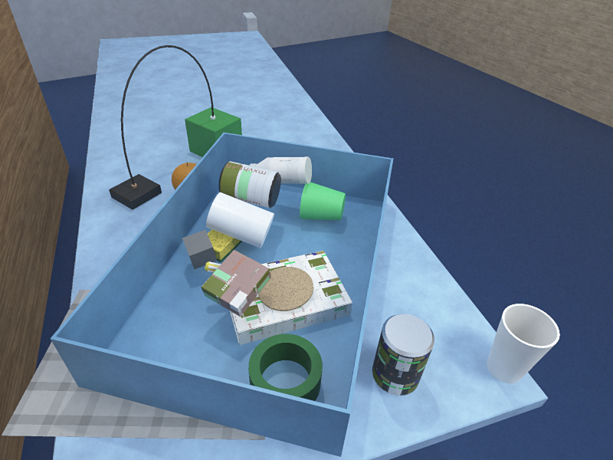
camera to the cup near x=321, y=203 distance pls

35.5 in.

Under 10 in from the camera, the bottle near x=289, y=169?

No.

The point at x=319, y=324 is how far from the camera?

29.2 in from the camera.

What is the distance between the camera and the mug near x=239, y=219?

Maybe 31.9 in.

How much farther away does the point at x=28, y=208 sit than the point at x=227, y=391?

Looks like 38.1 in.

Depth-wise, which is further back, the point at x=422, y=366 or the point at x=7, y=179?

It would be the point at x=7, y=179.

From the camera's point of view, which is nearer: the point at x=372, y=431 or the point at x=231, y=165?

The point at x=372, y=431 is in front.

